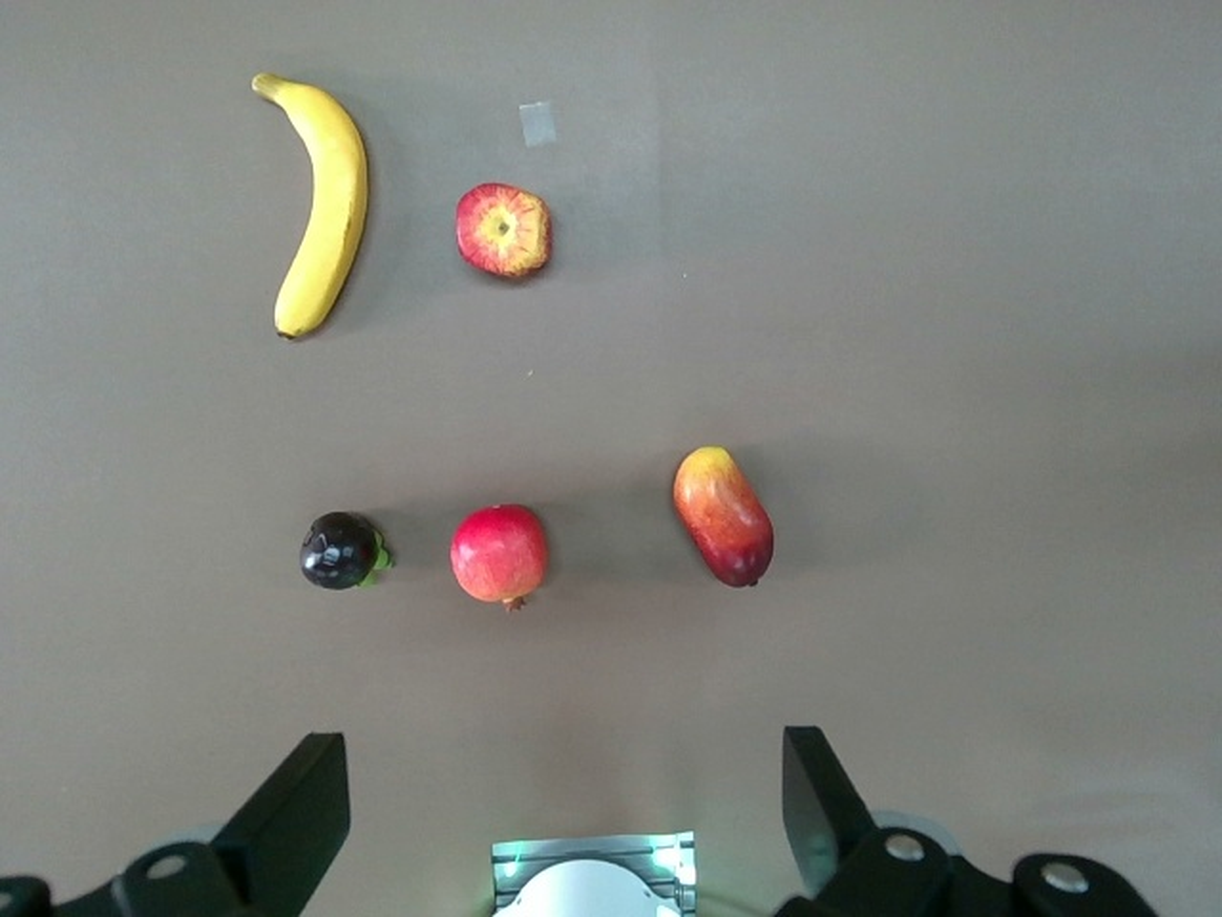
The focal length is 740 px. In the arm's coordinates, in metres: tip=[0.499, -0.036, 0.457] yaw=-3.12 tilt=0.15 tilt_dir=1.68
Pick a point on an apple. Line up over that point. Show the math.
Apple: at (506, 228)
Spot straight below the gripper: (596, 408)
Gap right in the image ≈ -0.060 m
Gap up in the image ≈ 0.139 m
Image right, in the arm's axes = (cos(yaw), sin(yaw)) = (cos(-3.12), sin(-3.12)) = (-1.000, -0.022)
Image up, in the arm's axes = (-sin(yaw), cos(yaw)) = (0.022, -1.000)
Move = gap right × image right + gap up × image up = -0.060 × (-1.000, -0.022) + 0.139 × (0.022, -1.000) = (0.063, -0.138) m
Goal = tip + move = (0.499, -0.036) + (0.063, -0.138) = (0.562, -0.174) m
Distance to move = √(0.063² + (-0.138)²) = 0.152 m
Already lined up (within 0.02 m)? 0.152 ≥ 0.02, so no
